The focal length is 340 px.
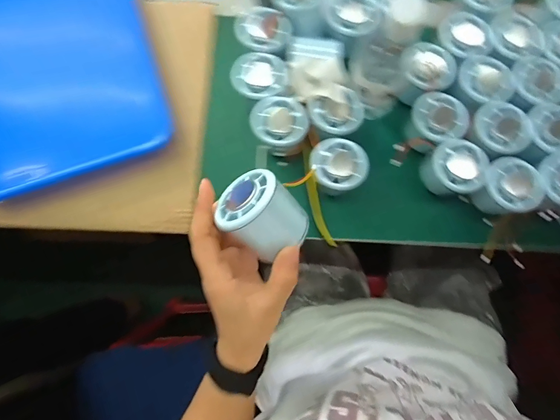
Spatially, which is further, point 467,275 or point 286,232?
point 467,275

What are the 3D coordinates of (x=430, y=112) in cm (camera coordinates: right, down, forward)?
(17.2, -11.2, 37.2)

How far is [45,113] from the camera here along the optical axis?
548 millimetres

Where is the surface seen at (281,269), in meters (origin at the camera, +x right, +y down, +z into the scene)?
(0.002, 0.046, 0.273)

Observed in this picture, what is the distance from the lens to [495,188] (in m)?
0.356

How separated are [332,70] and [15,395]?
2.334ft

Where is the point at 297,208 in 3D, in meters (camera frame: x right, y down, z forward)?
(0.015, -0.002, 0.282)

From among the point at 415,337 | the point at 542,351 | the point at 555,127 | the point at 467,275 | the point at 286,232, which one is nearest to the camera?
the point at 286,232

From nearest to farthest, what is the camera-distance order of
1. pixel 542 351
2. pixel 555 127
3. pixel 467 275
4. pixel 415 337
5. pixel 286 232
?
pixel 286 232
pixel 555 127
pixel 415 337
pixel 467 275
pixel 542 351

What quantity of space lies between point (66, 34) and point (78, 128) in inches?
5.80

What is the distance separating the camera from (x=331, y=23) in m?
0.395

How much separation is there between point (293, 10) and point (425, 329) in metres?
0.462

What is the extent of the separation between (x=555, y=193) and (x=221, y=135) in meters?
0.394

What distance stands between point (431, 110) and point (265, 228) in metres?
0.243

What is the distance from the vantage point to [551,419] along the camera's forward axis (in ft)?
2.417

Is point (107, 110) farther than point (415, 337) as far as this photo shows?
Yes

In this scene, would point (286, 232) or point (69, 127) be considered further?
point (69, 127)

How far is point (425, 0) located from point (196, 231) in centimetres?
37.7

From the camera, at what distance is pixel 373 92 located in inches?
14.07

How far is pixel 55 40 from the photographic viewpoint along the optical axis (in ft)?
1.809

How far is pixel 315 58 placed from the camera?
0.383 meters

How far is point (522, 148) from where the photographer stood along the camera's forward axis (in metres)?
0.359

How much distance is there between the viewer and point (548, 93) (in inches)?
14.44
